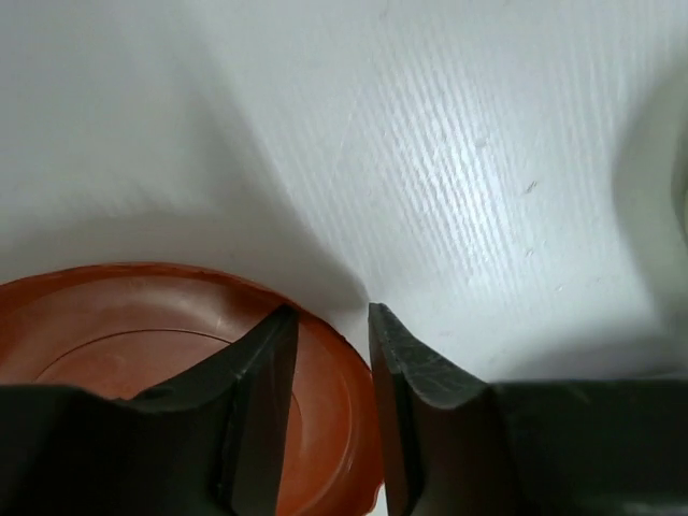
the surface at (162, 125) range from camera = 4.6 inches
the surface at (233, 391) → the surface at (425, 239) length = 3.6 inches
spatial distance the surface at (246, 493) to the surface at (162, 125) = 3.8 inches
